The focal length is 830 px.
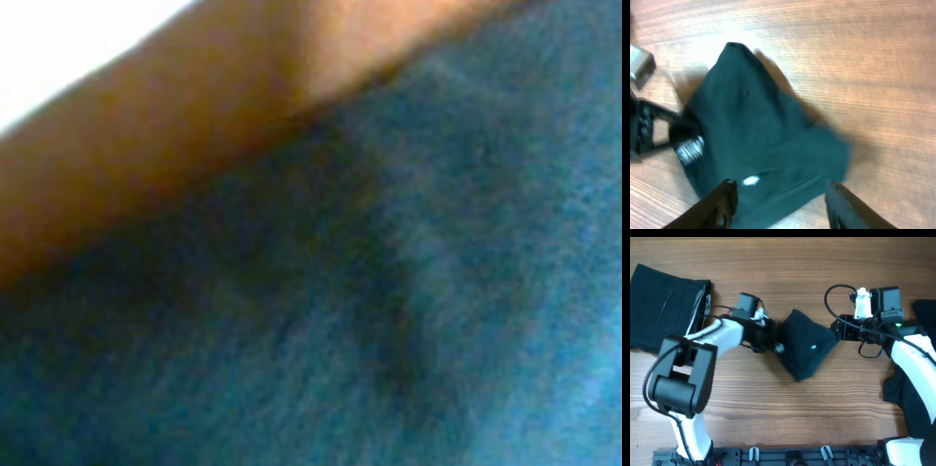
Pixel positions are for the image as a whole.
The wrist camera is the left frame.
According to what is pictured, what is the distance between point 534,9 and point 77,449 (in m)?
0.092

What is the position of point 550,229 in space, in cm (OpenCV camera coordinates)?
(3.4, 0.0, 13.1)

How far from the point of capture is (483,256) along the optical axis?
0.123 metres

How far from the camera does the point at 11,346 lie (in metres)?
0.079

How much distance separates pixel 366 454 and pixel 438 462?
0.014 metres

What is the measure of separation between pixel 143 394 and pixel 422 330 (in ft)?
0.142

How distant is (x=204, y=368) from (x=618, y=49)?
84mm

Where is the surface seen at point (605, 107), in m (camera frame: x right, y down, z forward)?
(0.043, -0.018, 0.135)

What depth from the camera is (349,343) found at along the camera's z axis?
0.108 meters

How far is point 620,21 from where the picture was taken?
0.453 feet

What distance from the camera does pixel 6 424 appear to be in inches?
3.09

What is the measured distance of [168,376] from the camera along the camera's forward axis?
0.089 meters

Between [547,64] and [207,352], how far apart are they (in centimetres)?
7.0

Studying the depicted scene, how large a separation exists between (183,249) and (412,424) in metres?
0.042

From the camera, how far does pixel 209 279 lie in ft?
0.310

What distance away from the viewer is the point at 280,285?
101 mm

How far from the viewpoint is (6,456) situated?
0.079 m

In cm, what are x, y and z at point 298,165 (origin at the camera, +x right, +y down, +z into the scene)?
(-0.2, -0.8, 10.7)
